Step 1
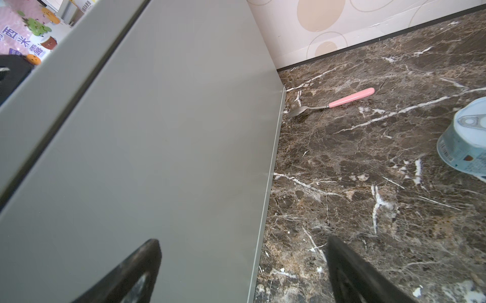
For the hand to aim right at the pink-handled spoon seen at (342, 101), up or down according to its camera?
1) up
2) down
1
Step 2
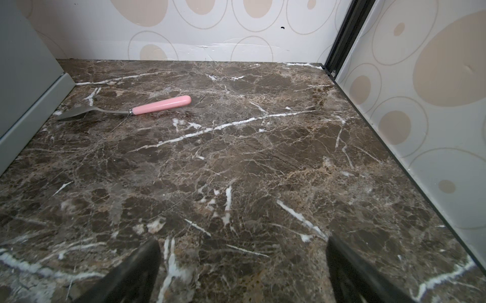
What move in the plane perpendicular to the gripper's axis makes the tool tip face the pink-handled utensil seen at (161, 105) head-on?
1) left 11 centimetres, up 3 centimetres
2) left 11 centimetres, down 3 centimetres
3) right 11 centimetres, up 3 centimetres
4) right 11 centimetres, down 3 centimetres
1
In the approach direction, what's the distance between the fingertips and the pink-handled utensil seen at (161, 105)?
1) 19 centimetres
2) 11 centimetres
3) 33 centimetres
1
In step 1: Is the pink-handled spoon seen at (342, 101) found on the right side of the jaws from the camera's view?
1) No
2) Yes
2
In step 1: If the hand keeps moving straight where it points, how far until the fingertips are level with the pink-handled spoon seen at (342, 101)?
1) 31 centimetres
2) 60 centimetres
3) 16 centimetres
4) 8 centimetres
1
